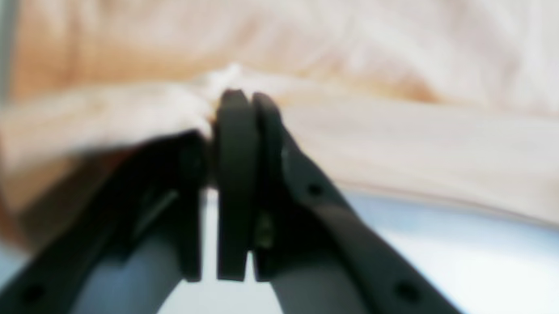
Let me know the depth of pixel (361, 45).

About 21.9 cm

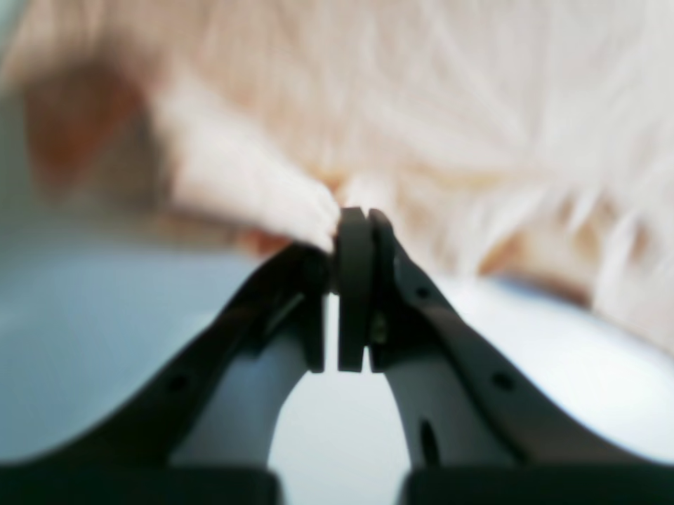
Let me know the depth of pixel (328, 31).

About 17.6 cm

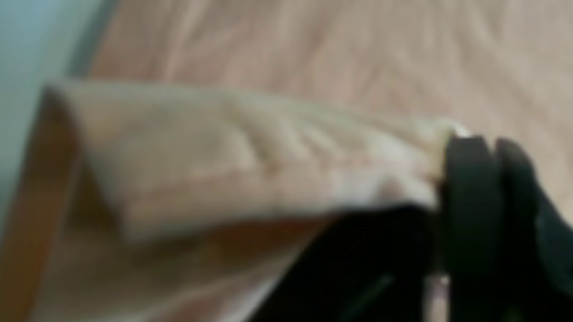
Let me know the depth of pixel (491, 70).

About 22.1 cm

